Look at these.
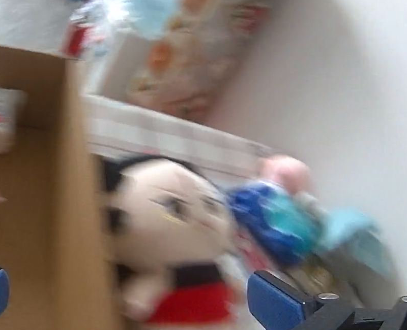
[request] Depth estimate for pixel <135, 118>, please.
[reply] It's roughly 57.5 centimeters from the lens.
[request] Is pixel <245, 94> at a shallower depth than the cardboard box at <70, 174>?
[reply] no
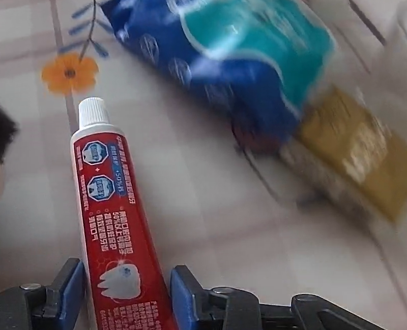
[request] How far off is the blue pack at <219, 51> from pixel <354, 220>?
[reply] Roughly 11.5 centimeters.
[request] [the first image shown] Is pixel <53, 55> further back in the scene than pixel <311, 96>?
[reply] no
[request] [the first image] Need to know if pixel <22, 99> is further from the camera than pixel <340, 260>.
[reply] no
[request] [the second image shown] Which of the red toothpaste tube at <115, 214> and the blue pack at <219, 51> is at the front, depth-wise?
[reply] It looks like the red toothpaste tube is nearer.
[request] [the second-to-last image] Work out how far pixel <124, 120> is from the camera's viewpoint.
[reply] Depth: 55.4 centimeters.
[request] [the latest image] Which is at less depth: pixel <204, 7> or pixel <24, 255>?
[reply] Going with pixel <24, 255>.
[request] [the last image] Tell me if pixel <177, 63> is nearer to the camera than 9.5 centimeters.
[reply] no
